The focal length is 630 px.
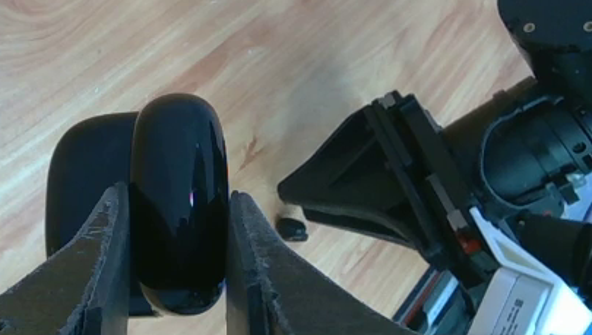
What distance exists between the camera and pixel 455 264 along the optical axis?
33.3 cm

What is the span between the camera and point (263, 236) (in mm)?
116

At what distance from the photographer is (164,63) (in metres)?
0.345

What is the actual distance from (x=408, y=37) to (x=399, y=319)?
22.9cm

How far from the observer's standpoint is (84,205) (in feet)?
0.491

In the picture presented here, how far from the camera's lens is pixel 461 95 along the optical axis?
58.5cm

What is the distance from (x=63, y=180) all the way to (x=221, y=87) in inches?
9.15

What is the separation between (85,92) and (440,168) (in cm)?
18.4

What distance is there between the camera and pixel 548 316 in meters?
0.292

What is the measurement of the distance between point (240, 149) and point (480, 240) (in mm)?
147

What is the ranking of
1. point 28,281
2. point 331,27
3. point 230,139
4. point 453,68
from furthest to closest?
point 453,68
point 331,27
point 230,139
point 28,281

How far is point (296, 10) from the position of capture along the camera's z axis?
16.53 inches

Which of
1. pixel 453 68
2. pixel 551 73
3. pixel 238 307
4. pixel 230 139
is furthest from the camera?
pixel 453 68

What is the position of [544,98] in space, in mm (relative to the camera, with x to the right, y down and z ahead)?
(117, -34, 326)

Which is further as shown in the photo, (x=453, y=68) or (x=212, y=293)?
(x=453, y=68)

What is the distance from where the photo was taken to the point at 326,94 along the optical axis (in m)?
0.450

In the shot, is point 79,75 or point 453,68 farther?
point 453,68

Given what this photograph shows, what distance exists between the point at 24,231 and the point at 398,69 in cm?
32.2

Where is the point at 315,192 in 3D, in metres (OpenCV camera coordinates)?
(0.010, 0.014, 0.385)

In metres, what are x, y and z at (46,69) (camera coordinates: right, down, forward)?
(-0.122, -0.048, 0.292)

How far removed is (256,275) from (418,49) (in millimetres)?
458

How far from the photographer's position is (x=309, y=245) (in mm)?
449

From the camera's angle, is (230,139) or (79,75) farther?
(230,139)
